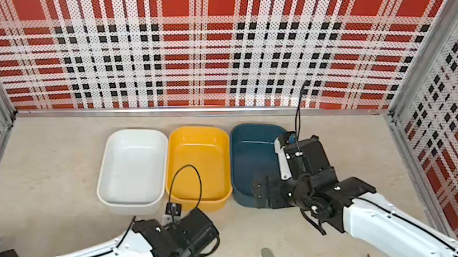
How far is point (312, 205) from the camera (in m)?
0.65
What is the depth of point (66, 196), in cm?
107.5
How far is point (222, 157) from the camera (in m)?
1.12
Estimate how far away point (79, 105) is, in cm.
128.0
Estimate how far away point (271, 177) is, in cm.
79.5
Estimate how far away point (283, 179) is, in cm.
79.8
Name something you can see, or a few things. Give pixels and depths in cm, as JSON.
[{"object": "sage green knife top", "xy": [266, 253], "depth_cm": 95.3}]
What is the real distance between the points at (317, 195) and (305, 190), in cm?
6.0
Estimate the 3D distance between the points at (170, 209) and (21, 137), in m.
0.62
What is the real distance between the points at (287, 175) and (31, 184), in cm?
69.0
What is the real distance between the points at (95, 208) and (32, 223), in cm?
15.3
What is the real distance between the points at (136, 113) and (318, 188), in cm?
77.0
